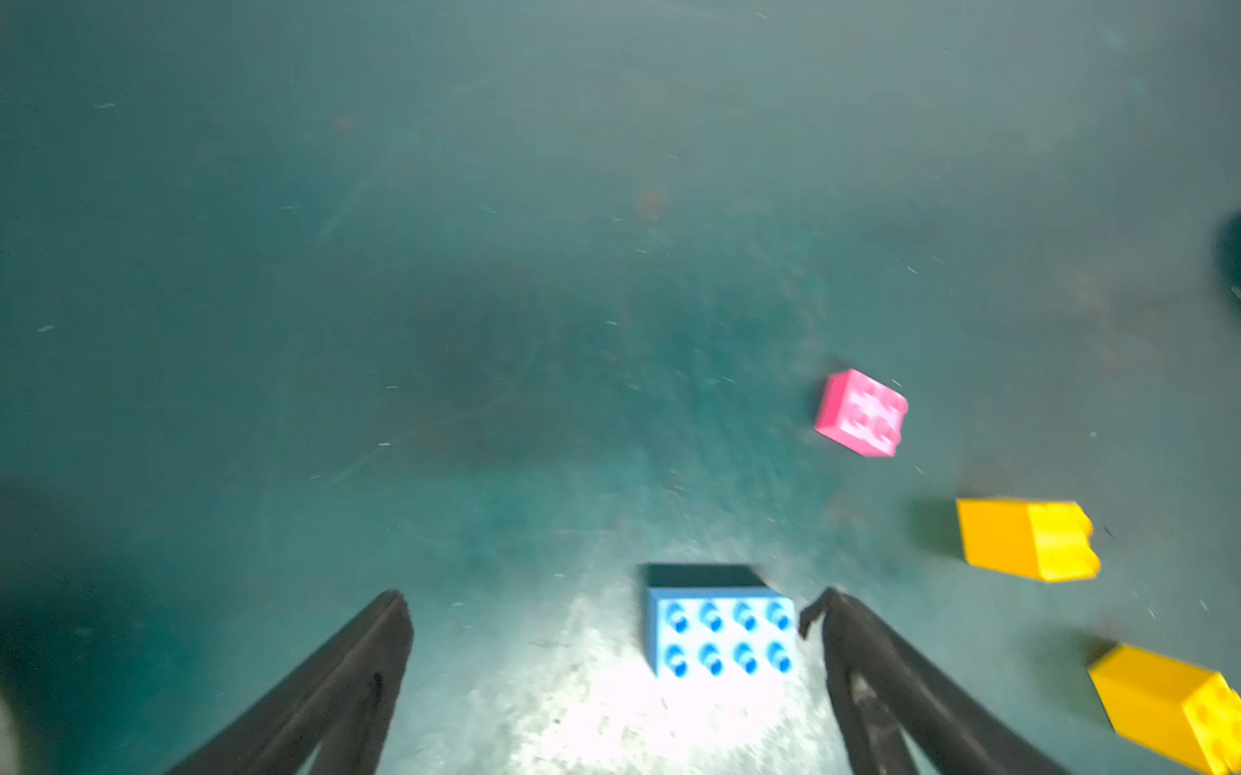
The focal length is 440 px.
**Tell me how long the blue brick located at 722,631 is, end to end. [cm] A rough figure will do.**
7 cm.

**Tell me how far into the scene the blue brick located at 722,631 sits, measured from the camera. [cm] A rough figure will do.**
19 cm.

